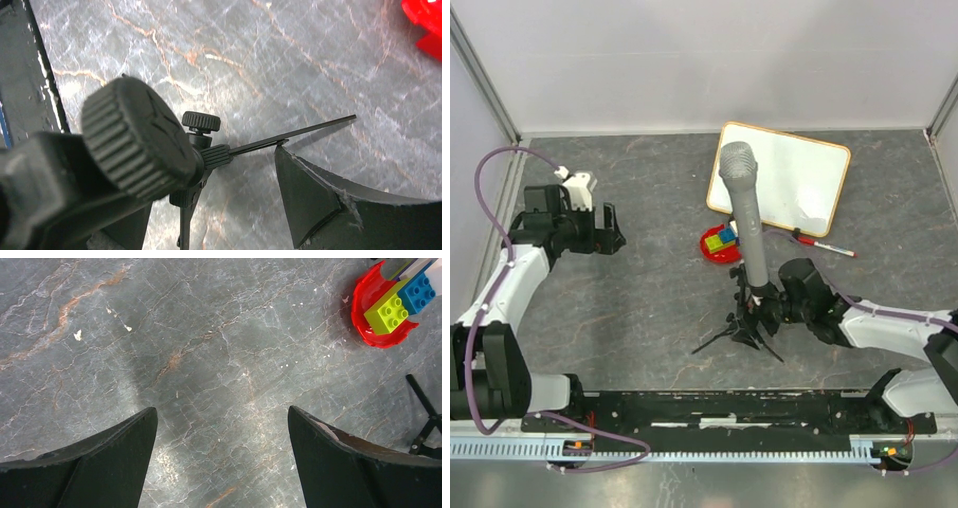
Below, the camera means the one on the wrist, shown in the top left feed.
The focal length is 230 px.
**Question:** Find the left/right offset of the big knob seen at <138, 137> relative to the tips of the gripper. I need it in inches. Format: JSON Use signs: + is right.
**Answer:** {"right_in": -0.6}

